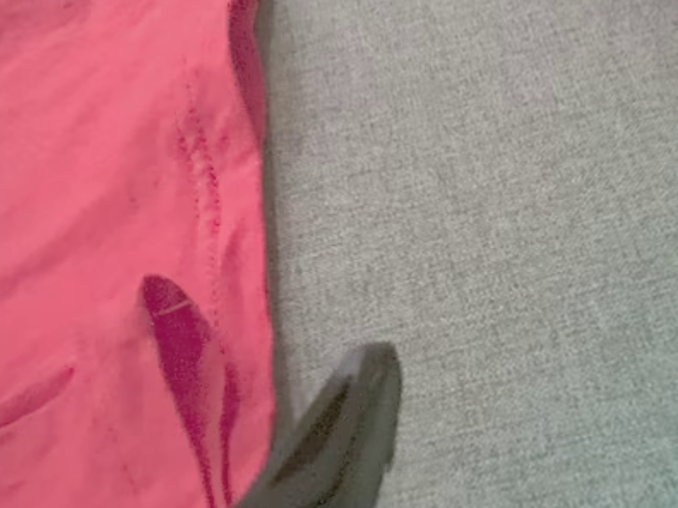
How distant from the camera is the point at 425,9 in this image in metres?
0.22

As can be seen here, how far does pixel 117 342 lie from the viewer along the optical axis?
0.16 metres

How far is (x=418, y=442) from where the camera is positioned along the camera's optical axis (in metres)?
0.15

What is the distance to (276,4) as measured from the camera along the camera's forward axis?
0.25 metres

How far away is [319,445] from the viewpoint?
0.09m

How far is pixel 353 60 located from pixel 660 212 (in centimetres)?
9.3

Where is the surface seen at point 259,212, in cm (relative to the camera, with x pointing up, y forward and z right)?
(0.8, 19.0, -1.6)

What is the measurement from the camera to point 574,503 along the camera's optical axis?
0.433 ft

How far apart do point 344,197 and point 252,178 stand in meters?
0.02

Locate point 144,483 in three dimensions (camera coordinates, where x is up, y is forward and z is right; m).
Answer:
(-0.038, 0.147, -0.031)

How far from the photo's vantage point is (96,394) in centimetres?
15.8

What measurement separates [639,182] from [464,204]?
3.6 centimetres

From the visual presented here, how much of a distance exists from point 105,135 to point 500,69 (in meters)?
0.10

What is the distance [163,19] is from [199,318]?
4.64 inches

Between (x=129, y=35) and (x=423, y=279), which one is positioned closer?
(x=423, y=279)

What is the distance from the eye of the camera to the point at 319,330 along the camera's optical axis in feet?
0.56

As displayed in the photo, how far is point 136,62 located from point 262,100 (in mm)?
46

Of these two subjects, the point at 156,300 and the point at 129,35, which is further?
the point at 129,35

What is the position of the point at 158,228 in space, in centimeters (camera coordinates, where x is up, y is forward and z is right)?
(0.5, 20.1, -3.8)

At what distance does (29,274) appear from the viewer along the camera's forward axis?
209 millimetres
